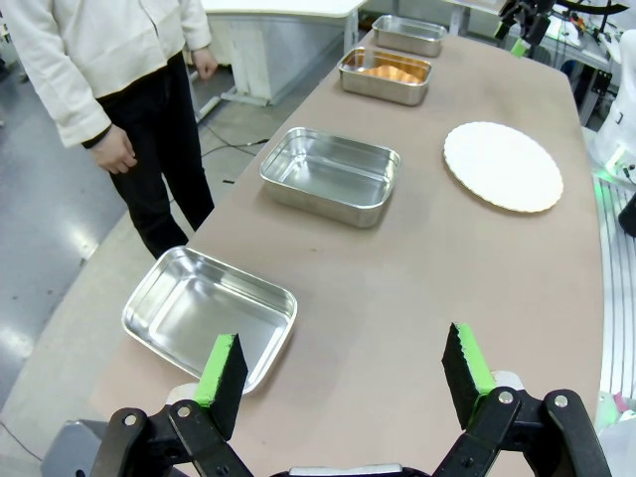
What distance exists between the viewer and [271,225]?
0.506 meters

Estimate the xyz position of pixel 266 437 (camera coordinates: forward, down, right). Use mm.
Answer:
(341, 205, -54)

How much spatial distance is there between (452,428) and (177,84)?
3.282 ft

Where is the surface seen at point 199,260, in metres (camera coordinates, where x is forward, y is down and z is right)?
(0.422, 0.021, -0.144)

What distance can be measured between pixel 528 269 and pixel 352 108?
437mm

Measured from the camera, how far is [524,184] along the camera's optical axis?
53.6cm

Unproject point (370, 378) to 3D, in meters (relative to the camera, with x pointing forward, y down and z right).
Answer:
(0.377, 0.148, 0.058)

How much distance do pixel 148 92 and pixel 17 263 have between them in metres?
1.619

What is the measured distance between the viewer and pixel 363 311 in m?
0.425

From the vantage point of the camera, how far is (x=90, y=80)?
1.993 feet

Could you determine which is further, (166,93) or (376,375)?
(166,93)

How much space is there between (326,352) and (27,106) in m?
4.154

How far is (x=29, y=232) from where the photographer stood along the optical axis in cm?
169.5

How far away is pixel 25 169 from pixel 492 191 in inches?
116.73

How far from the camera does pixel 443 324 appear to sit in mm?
410

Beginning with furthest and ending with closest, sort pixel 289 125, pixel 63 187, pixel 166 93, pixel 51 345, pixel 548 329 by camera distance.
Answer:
pixel 63 187
pixel 51 345
pixel 166 93
pixel 289 125
pixel 548 329

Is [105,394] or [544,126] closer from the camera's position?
[105,394]

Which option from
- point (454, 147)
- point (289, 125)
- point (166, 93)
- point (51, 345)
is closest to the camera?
point (454, 147)

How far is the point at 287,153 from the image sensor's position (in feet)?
1.787

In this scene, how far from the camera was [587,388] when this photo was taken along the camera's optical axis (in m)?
0.342

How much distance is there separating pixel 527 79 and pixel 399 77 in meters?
0.387

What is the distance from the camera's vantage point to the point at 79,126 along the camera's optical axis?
579 mm

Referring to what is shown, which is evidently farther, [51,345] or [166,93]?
[51,345]
